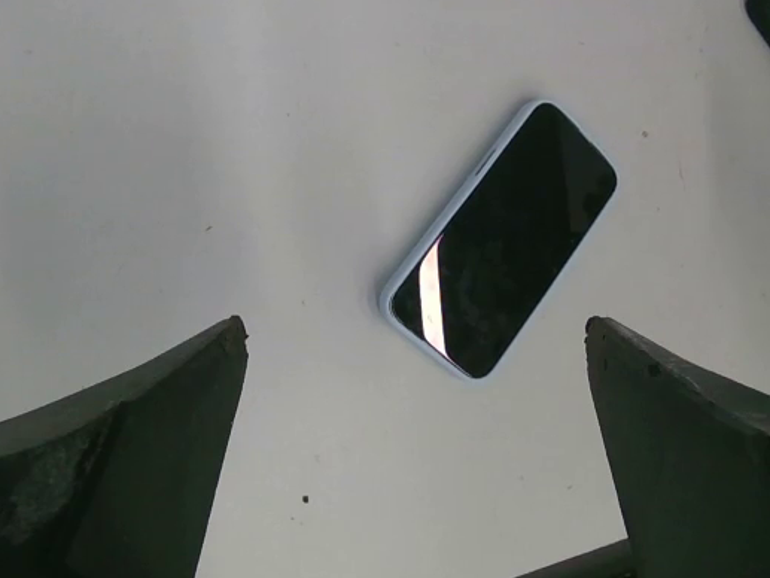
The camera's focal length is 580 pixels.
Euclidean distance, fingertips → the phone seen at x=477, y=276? Approximately 15.7 centimeters
